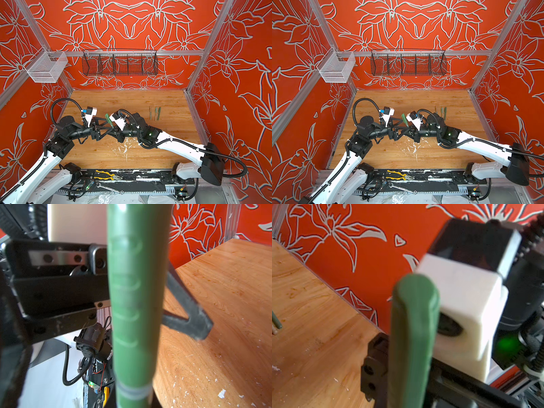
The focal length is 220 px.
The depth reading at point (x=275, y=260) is 65.9 cm.
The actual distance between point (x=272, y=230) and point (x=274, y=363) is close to 59.5 cm.
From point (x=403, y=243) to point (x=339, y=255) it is 24.1 cm.
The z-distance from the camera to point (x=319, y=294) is 68.2 cm.
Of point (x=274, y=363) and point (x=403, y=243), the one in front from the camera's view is point (x=274, y=363).
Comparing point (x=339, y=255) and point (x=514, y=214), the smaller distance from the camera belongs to point (x=514, y=214).
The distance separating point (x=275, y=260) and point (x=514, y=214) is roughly 71.6 cm.
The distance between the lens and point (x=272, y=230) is 78.7 cm.
